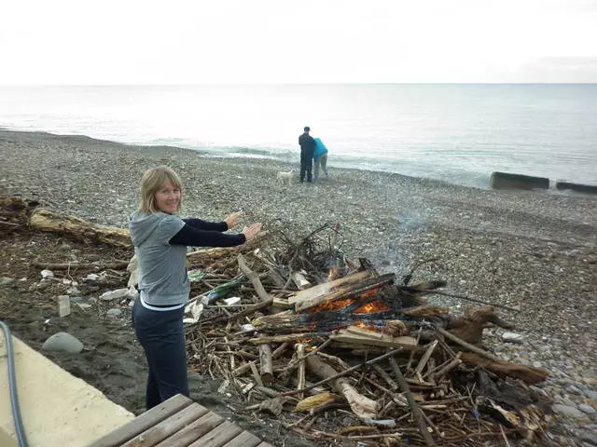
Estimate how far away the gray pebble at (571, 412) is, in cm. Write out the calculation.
Endpoints: (552, 407), (585, 416)
Physical size ~ 36.7 cm
Size in the image = sqrt((585 - 552)**2 + (416 - 407)**2) = 34 px
Focal length ~ 430 px
Depth = focal length * physical size / size in the image = 430 * 36.7 / 34 = 464.1 cm
